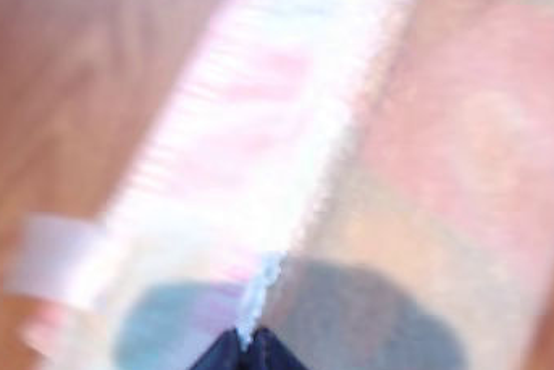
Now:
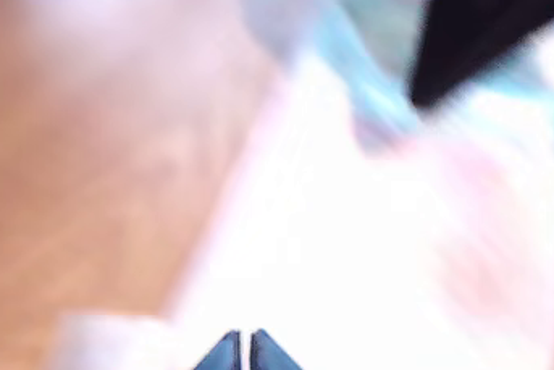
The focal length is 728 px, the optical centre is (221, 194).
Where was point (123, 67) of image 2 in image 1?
out of view
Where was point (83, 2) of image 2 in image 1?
out of view
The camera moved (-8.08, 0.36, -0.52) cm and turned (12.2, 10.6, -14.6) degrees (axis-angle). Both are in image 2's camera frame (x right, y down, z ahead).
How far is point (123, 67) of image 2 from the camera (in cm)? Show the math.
Same point in image 1: out of view, so can't triangulate
Depth ≈ 32.9 cm
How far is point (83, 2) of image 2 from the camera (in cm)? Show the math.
Same point in image 1: out of view, so can't triangulate
Depth ≈ 35.4 cm
